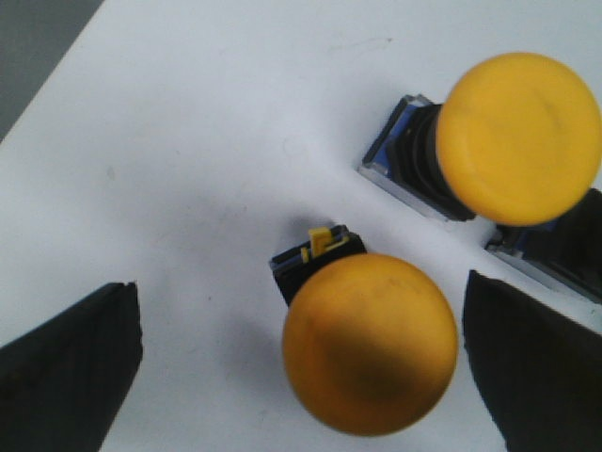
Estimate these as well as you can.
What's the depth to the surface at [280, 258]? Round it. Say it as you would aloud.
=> fifteen centimetres
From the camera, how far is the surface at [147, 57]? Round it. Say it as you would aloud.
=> seventeen centimetres
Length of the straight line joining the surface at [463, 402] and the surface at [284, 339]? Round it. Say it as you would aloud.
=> eleven centimetres
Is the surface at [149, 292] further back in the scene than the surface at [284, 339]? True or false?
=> true
